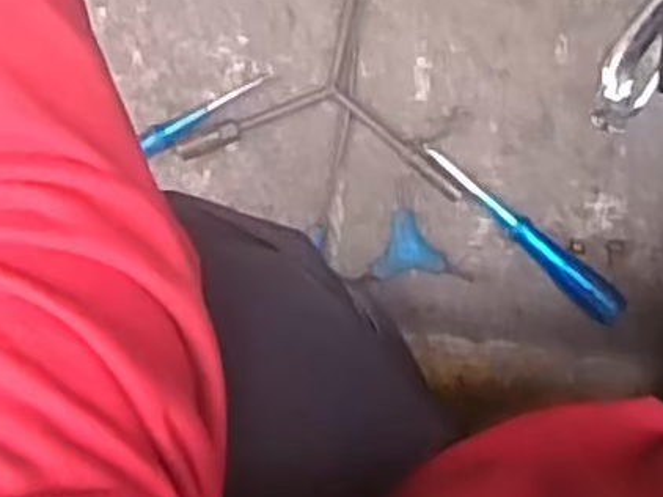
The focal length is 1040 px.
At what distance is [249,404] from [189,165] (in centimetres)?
43.1

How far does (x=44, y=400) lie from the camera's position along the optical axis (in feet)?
0.99

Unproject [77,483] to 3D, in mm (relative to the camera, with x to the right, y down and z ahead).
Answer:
(-70, 65, 293)

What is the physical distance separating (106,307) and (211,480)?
7.5 centimetres

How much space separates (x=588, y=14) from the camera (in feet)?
2.71

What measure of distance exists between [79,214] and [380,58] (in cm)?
52.6

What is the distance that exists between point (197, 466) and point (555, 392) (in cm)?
52.7

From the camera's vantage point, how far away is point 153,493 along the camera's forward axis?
30.5 cm

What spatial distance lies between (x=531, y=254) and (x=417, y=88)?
158mm

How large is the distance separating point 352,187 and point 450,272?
102mm

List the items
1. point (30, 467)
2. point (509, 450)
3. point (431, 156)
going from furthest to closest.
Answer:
point (431, 156), point (509, 450), point (30, 467)

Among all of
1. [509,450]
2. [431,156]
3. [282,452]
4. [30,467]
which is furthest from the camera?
[431,156]

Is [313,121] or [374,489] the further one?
[313,121]

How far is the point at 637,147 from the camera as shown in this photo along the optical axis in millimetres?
830

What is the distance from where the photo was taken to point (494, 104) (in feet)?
2.72

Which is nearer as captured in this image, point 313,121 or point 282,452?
point 282,452

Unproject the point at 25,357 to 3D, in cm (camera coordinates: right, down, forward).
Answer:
(-8.9, 3.1, 30.5)

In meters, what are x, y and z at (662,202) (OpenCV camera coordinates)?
(0.262, -0.037, 0.831)

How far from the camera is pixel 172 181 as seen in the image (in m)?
0.83

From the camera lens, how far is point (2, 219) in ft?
1.10

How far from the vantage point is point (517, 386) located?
825 millimetres

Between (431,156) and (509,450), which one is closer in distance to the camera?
(509,450)

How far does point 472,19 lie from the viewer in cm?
82.7
